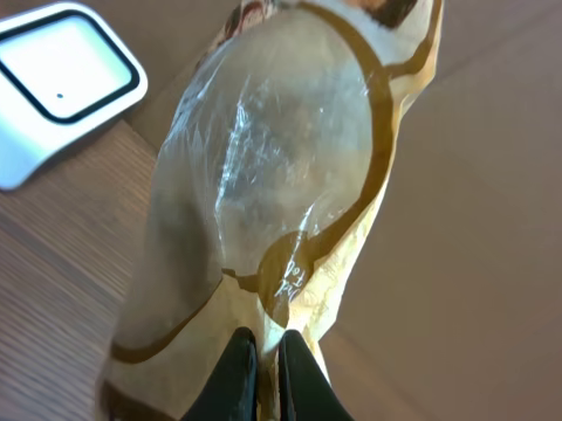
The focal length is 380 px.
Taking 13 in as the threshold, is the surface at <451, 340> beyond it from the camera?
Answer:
yes
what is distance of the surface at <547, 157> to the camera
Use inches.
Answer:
roughly 12.4 in
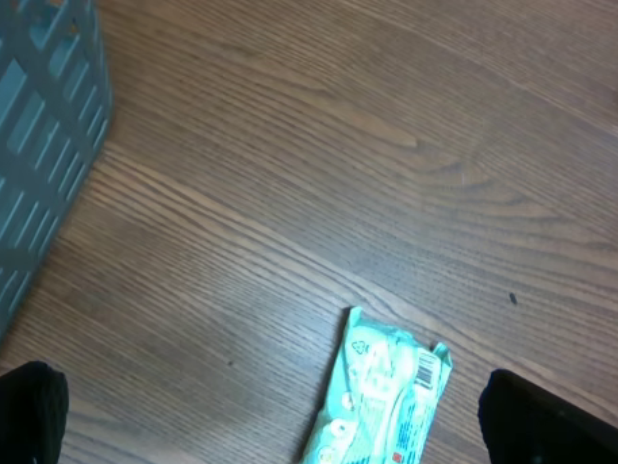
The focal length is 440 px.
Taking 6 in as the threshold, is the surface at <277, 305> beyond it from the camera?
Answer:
yes
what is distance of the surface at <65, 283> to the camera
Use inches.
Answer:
roughly 11.4 in
